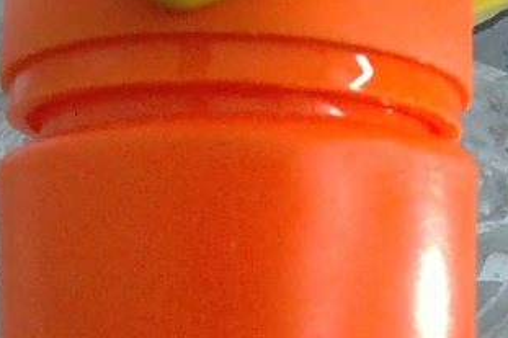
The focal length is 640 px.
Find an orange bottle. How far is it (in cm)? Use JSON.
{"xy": [237, 206], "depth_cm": 4.9}
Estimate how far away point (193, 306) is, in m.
0.050
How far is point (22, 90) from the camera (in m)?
0.058
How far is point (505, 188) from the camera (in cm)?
43.2
